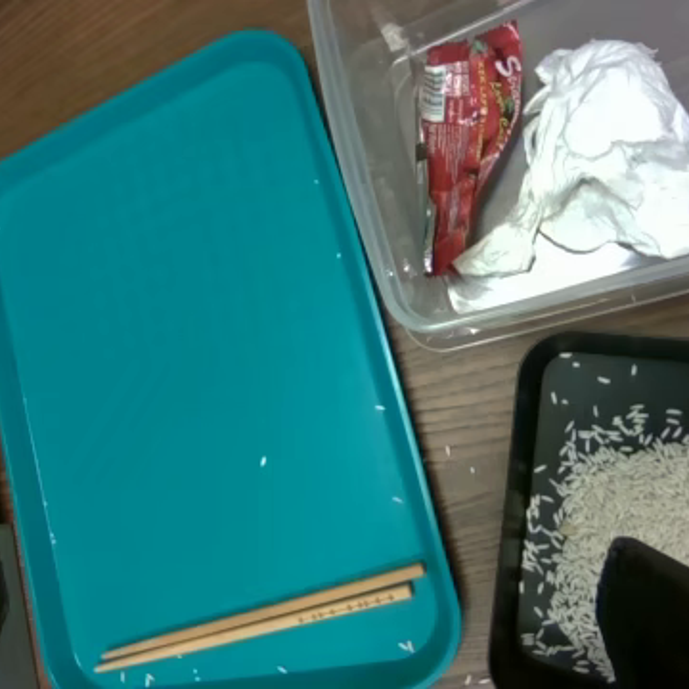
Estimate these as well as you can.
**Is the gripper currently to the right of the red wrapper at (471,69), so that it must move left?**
no

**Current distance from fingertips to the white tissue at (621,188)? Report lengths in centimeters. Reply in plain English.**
Straight-line range from the fingertips to the white tissue at (621,188): 27.4 cm.

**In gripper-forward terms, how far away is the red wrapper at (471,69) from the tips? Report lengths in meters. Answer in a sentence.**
To be level with the red wrapper at (471,69), the gripper must still advance 0.291 m.

